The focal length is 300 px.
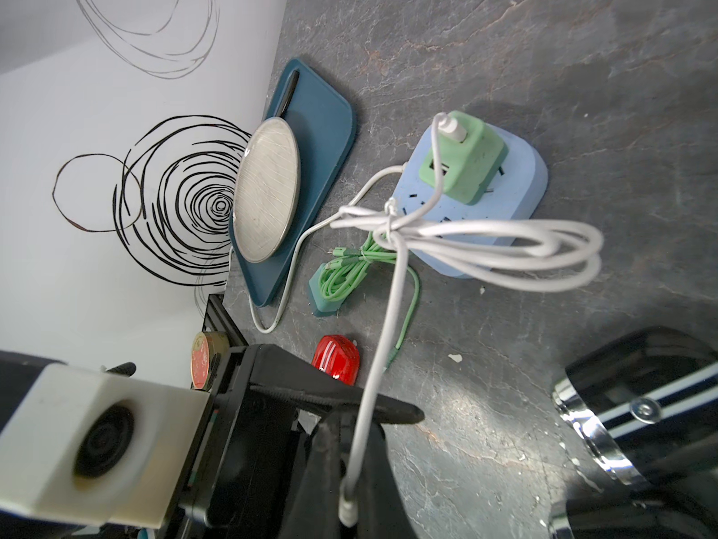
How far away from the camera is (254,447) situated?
140 mm

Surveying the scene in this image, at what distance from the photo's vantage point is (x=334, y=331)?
0.351 meters

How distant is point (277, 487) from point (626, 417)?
0.561ft

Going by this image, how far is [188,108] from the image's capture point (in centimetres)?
51.4

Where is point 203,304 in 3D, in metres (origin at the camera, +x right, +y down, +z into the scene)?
(-0.344, 0.072, 0.651)

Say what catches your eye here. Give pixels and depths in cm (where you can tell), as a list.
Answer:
- white cable [390, 224]
- blue strip [528, 178]: 18.5 cm

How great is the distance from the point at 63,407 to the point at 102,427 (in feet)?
0.042

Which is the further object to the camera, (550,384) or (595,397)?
(550,384)

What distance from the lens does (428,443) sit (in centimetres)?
25.5

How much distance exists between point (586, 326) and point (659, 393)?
1.96 inches

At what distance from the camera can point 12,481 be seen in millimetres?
67

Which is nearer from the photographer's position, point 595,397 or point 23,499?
point 23,499

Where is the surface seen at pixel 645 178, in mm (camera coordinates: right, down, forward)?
(158, -47, 173)

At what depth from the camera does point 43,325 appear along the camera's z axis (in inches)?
19.15

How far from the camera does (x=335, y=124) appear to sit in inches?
14.47

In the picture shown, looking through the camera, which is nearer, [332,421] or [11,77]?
[332,421]

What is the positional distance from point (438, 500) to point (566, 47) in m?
0.319

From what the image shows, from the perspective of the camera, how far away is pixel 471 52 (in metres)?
0.252
